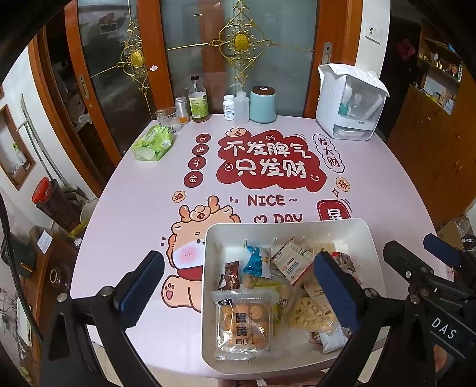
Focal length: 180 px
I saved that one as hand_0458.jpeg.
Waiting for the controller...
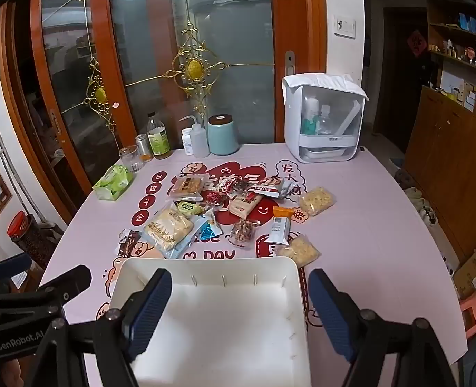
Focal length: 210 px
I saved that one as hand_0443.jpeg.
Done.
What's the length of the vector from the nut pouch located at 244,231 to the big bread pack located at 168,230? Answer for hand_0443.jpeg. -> roughly 18.2 centimetres
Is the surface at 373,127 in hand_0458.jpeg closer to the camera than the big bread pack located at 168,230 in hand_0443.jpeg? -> no
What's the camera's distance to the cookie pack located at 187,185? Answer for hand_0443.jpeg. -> roughly 59.6 centimetres
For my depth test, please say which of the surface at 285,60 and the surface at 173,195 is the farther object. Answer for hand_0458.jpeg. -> the surface at 285,60
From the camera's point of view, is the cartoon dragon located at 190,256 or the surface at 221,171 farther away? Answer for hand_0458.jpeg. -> the surface at 221,171
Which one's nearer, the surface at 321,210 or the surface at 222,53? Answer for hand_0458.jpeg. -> the surface at 321,210
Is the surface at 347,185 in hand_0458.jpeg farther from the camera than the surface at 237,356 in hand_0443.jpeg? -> yes
